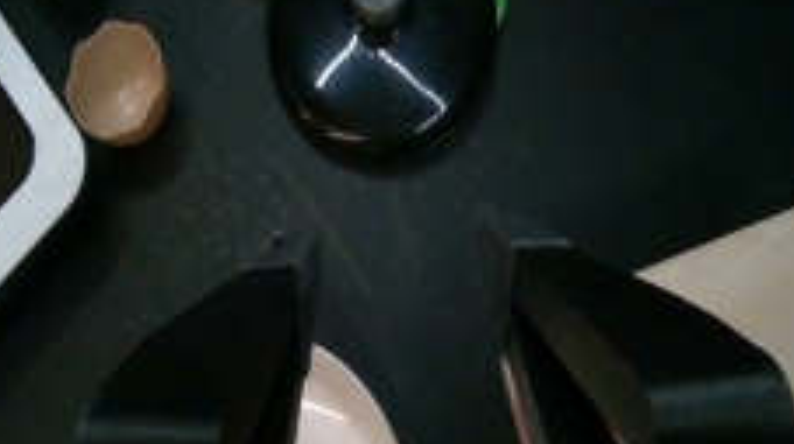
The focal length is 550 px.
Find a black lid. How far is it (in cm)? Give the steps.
Location: (383, 22)
Opposite edges: (271, 24), (494, 24)
Apparent span = 494 - 271 = 223 px
True span ≈ 10.2 cm
Depth = focal length × true span / apparent span = 550 × 10.2 / 223 = 25.2 cm
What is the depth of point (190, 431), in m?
0.071
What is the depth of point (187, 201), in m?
0.237
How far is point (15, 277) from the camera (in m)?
0.204
